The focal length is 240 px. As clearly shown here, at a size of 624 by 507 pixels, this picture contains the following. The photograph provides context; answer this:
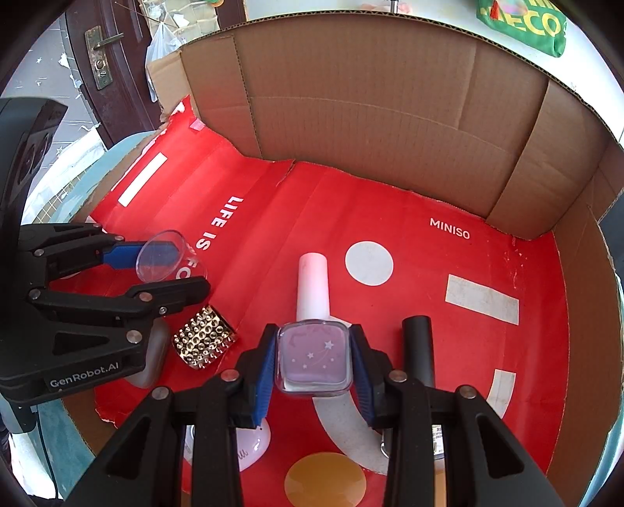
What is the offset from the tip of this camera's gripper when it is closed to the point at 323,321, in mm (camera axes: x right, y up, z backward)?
(4, 13, 21)

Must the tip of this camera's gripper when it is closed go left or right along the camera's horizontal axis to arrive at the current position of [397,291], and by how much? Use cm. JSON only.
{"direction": "right", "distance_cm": 5.1}

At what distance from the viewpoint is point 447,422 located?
0.193 feet

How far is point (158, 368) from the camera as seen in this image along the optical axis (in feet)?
0.369

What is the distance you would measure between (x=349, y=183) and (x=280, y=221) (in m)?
0.066

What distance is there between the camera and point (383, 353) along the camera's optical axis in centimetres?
9.0

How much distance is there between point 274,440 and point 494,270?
182 mm

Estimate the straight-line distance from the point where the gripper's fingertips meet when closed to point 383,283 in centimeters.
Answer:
5.3

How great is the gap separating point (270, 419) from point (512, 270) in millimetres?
196

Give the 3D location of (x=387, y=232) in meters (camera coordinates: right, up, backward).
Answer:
(0.053, 0.027, -0.160)

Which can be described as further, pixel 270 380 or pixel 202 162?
pixel 202 162

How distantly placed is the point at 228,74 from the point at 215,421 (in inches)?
8.75

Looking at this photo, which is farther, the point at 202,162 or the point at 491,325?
the point at 202,162

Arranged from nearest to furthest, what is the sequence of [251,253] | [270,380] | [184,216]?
1. [270,380]
2. [251,253]
3. [184,216]

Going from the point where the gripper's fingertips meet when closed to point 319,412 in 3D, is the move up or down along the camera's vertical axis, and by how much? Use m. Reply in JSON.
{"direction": "down", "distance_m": 0.036}

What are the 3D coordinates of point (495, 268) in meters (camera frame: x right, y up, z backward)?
(0.137, 0.002, -0.140)

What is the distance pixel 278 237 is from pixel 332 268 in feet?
0.142

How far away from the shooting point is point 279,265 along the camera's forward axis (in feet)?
0.489

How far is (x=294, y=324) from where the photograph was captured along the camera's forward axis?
10.8cm

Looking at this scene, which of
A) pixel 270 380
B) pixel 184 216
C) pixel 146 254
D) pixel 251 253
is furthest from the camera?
pixel 184 216

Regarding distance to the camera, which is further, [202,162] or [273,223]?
[202,162]

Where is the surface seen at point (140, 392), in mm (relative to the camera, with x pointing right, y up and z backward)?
(-112, -80, -111)

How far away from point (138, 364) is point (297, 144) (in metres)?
0.192

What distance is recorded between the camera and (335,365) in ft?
0.314

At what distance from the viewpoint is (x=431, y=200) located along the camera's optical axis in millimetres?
170

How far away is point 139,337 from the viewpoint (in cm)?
7.6

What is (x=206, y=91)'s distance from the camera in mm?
155
